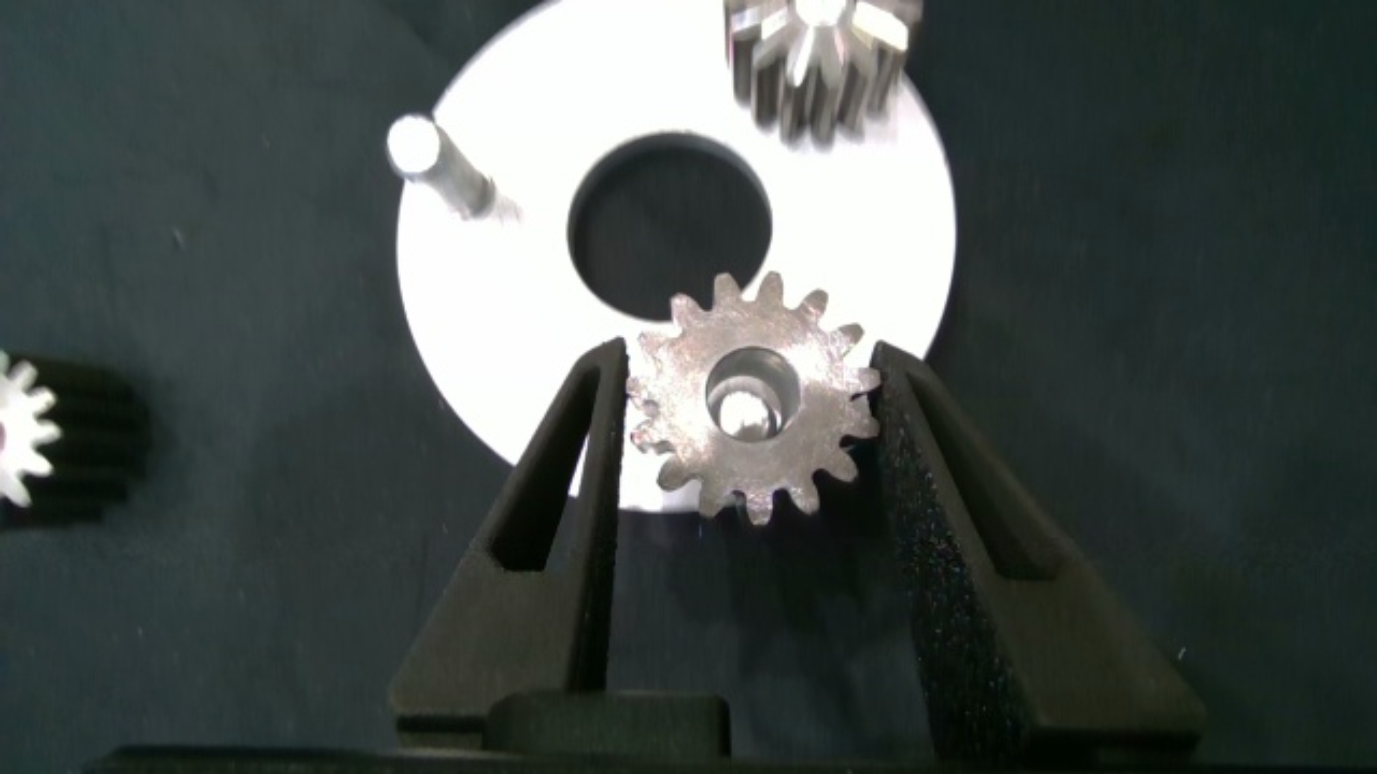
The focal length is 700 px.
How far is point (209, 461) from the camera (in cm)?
17.8
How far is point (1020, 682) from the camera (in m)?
0.067
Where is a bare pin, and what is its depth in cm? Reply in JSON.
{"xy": [420, 158], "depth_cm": 15.1}
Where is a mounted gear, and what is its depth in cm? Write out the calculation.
Pixel: (818, 63)
Opposite edges: (732, 74), (902, 74)
Size in pixels = 902 - 732 = 170 px
Physical size: about 3.8 cm
Depth = focal length * physical size / size in pixels = 700 * 3.8 / 170 = 15.6 cm
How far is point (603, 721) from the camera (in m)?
0.060
